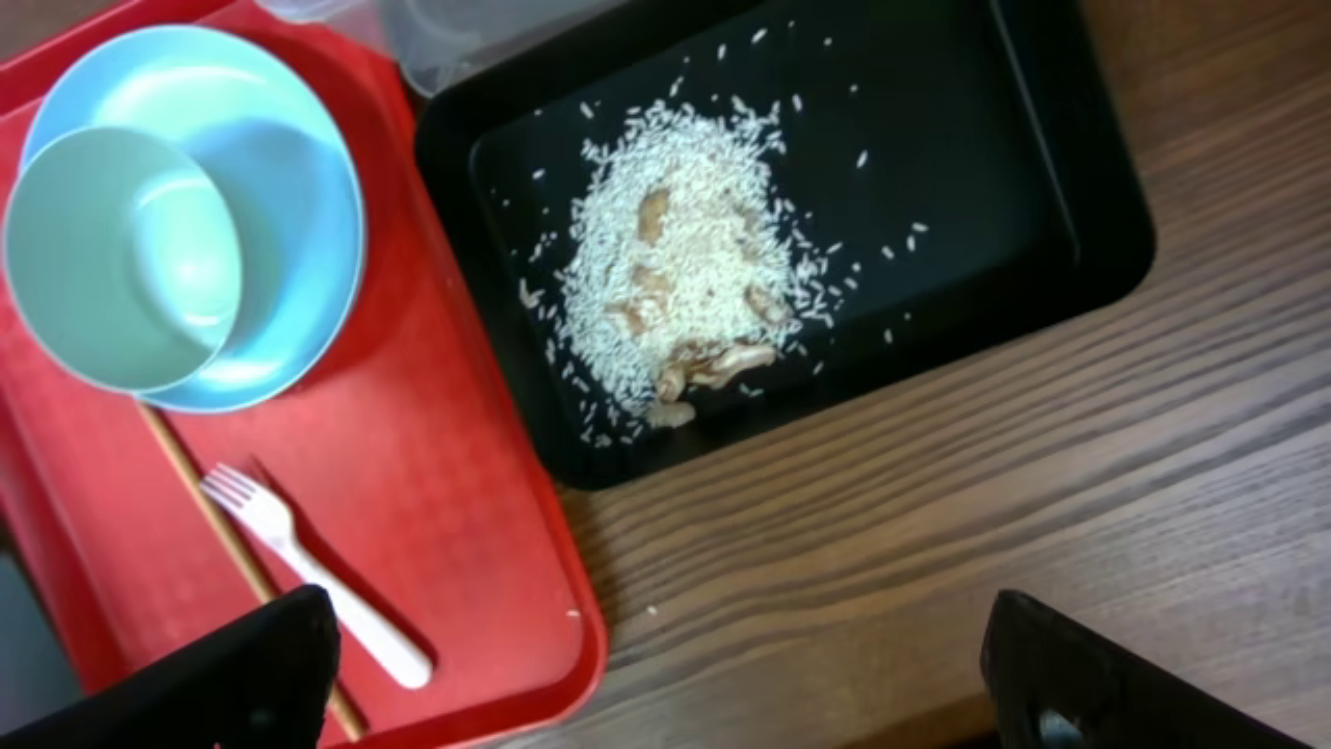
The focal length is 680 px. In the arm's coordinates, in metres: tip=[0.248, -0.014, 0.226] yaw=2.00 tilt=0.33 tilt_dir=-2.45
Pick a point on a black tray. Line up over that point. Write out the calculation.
Black tray: pixel (978, 113)
Spot straight below the gripper: (703, 393)
Gap right in the image ≈ 0.119 m
Gap up in the image ≈ 0.128 m
Image right, in the arm's axes = (cos(yaw), sin(yaw)) = (cos(2.00), sin(2.00)) = (-0.416, 0.909)
Image up, in the arm's axes = (-sin(yaw), cos(yaw)) = (-0.909, -0.416)
Move = gap right × image right + gap up × image up = 0.119 × (-0.416, 0.909) + 0.128 × (-0.909, -0.416) = (-0.166, 0.055) m
New position = tip + move = (0.248, -0.014) + (-0.166, 0.055) = (0.082, 0.041) m
Length of the move = √((-0.166)² + 0.055²) = 0.175 m
Lined up before moving (within 0.02 m)? 0.175 ≥ 0.02, so no
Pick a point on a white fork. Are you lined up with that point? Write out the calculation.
White fork: pixel (238, 492)
Spot straight below the gripper: (703, 393)
Gap right in the image ≈ -0.250 m
Gap up in the image ≈ -0.061 m
Image right, in the arm's axes = (cos(yaw), sin(yaw)) = (cos(2.00), sin(2.00)) = (-0.416, 0.909)
Image up, in the arm's axes = (-sin(yaw), cos(yaw)) = (-0.909, -0.416)
Move = gap right × image right + gap up × image up = -0.250 × (-0.416, 0.909) + (-0.061) × (-0.909, -0.416) = (0.159, -0.202) m
New position = tip + move = (0.248, -0.014) + (0.159, -0.202) = (0.407, -0.216) m
Length of the move = √(0.159² + (-0.202)²) = 0.257 m
Lined up (within 0.02 m)? 0.257 ≥ 0.02, so no
